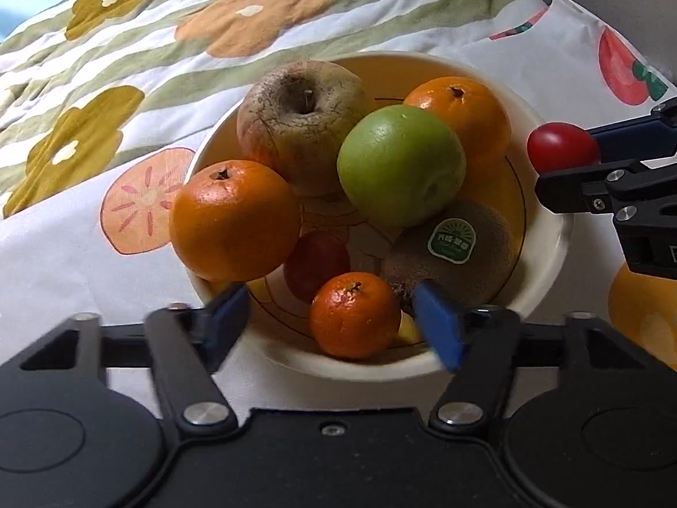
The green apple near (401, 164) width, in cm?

approximately 5 centimeters

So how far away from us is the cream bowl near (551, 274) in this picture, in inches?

approximately 6 inches

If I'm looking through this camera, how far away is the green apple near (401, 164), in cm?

approximately 16 centimeters

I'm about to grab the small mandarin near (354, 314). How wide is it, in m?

approximately 0.04 meters

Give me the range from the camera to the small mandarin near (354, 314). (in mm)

approximately 160 millimeters

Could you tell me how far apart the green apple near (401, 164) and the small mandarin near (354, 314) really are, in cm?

approximately 6 centimeters

